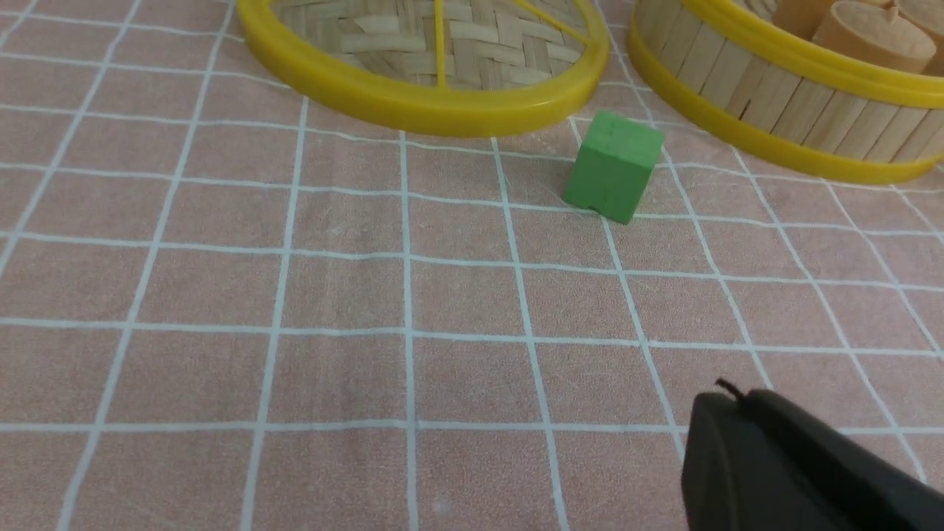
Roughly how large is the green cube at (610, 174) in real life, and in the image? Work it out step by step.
True size ≈ 4.6 cm
Opposite edges: (597, 211), (631, 121)
Size in the image = √((631 - 597)² + (211 - 121)²) = 96 px
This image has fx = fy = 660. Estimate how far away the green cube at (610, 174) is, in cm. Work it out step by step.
Depth = focal length × true size / size in the image = 660 × 4.6 / 96 = 31.6 cm
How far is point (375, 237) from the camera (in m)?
0.28
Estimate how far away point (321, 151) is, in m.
0.32
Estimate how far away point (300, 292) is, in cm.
25.5
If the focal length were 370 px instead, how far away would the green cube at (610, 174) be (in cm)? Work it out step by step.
Depth = focal length × true size / size in the image = 370 × 4.6 / 96 = 17.7 cm
